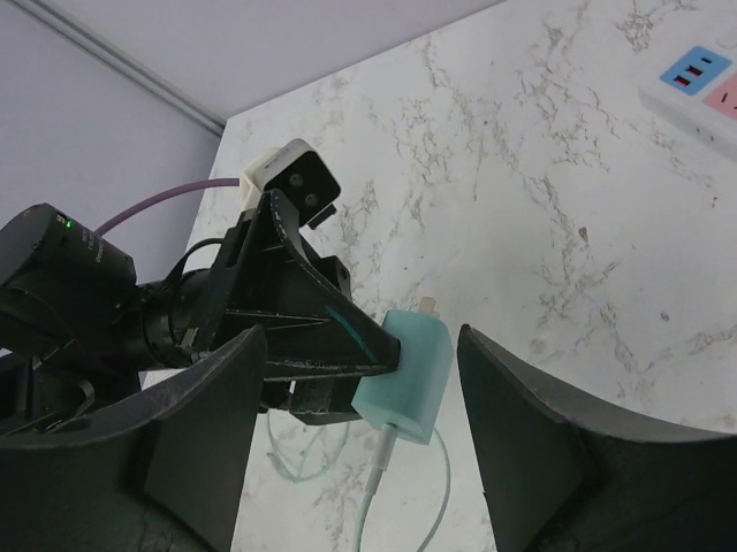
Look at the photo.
Please identify which of the spot at pixel (82, 297) and the plug at pixel (409, 361) is nearest the camera. Reply in plain English. Answer: The nearer one is the plug at pixel (409, 361).
Based on this photo, what's the distance between the plug at pixel (409, 361) and the spot at pixel (539, 443), in centimetres? Round it. Reply in plain English. Answer: The distance is about 9 centimetres.
How far is the spot at pixel (252, 368) from where the picture was taken, in centimetres? Round it. Reply in plain English. Answer: The spot at pixel (252, 368) sits about 13 centimetres away.
If I'm looking through this camera, how far away is the spot at pixel (445, 252), in centimetres? Round it. Reply in plain English. Answer: Maybe 48 centimetres.
dist the spot at pixel (27, 115) to the spot at pixel (445, 252), in centimetres? Round it. Reply in plain English. Answer: 70 centimetres
Tell me how far into the scene the spot at pixel (101, 39) sits, measured from the camera. [centimetres] Round it. Reply in plain English. Answer: Approximately 76 centimetres.
which is nearer, the spot at pixel (45, 189) or the spot at pixel (539, 443)
Reply in plain English. Answer: It's the spot at pixel (539, 443).
need distance the spot at pixel (82, 297) to the spot at pixel (101, 39)
[centimetres] Round it. Reply in plain English. Answer: Somewhere around 73 centimetres.
